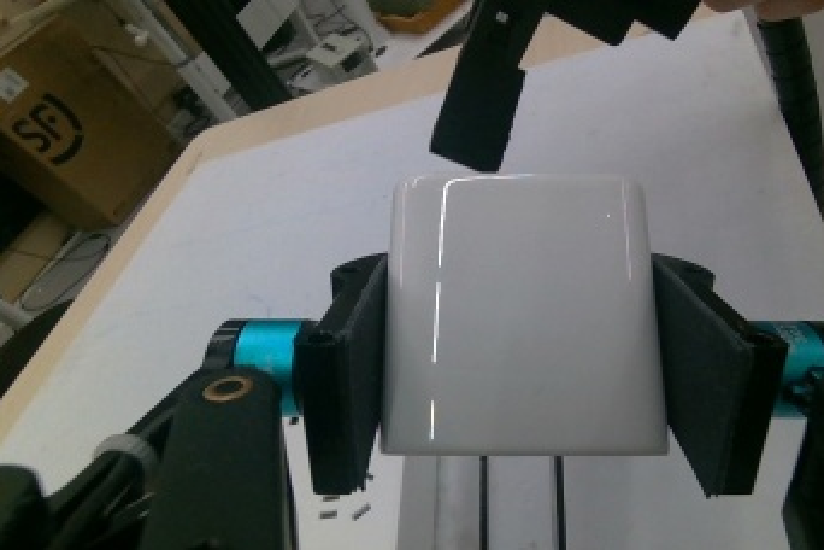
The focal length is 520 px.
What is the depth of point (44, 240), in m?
2.206
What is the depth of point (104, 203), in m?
2.222
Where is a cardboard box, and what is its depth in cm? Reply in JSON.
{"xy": [80, 148], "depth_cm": 215.2}
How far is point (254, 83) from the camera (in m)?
1.321
